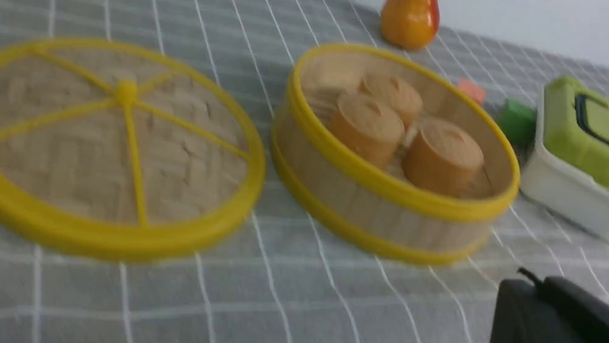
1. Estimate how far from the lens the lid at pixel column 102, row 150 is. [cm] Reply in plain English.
The lid at pixel column 102, row 150 lies at roughly 36.9cm from the camera.
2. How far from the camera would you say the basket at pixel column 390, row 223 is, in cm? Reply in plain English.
Looking through the camera, the basket at pixel column 390, row 223 is about 41.9cm away.
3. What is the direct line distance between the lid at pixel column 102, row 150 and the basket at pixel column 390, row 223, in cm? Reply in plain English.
In the real scene, the lid at pixel column 102, row 150 and the basket at pixel column 390, row 223 are separated by 21.2cm, point to point.
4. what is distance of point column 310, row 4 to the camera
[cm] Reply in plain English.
From the viewpoint of this photo, point column 310, row 4 is 77.2cm away.
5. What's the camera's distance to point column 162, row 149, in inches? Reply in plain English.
Seen from the camera, point column 162, row 149 lies at a depth of 15.3in.
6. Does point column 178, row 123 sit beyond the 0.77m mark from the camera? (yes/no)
No.
